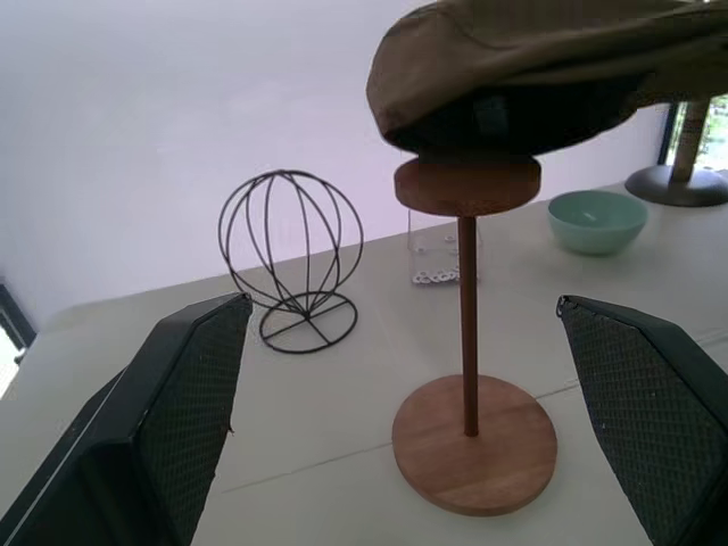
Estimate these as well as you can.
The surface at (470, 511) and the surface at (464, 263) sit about 20.0 cm from each other.
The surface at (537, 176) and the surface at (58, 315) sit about 71.6 cm from each other.
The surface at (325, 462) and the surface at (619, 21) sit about 37.9 cm from each other.
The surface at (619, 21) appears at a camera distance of 19.8 cm.
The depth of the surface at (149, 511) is 6.1 cm.
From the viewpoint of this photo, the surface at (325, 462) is 40.2 cm away.
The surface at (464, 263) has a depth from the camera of 28.7 cm.
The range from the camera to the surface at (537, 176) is 23.4 cm.
